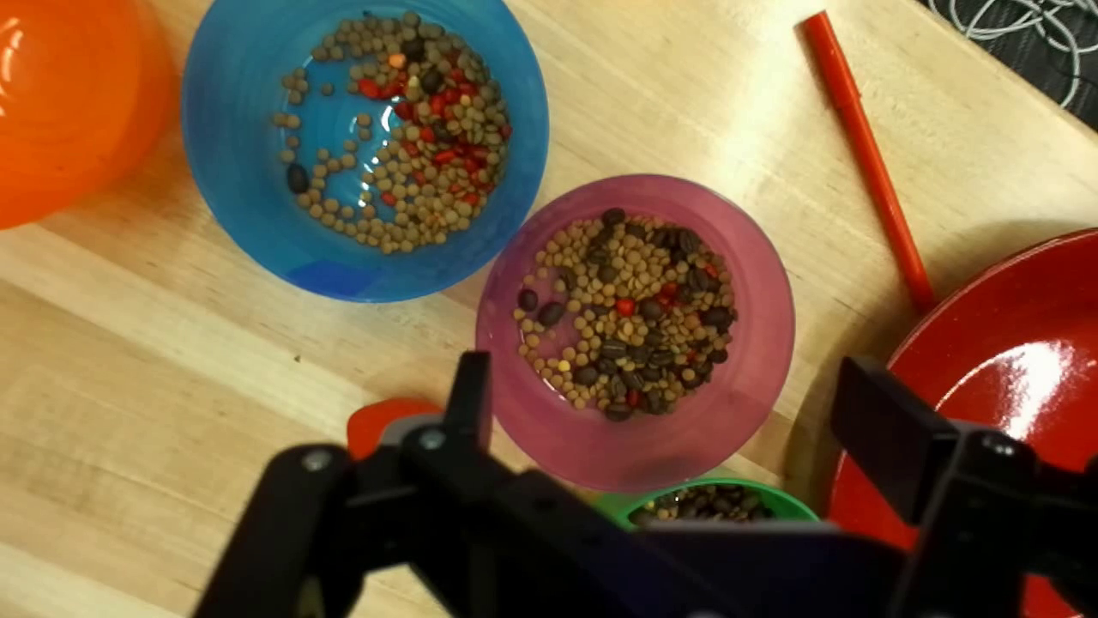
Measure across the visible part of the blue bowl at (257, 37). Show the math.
Real size: about 11.9 cm
Opposite edges: (186, 151), (545, 151)
Apparent size = 545 - 186 = 359 px
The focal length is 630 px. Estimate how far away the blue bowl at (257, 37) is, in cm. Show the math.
Distance from the camera = focal length * real size / apparent size = 630 * 11.9 / 359 = 20.9 cm
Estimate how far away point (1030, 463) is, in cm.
10.9
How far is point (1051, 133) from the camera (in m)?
0.282
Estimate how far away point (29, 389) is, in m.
0.257
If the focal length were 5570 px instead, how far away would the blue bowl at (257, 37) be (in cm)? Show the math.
Distance from the camera = focal length * real size / apparent size = 5570 * 11.9 / 359 = 184.6 cm
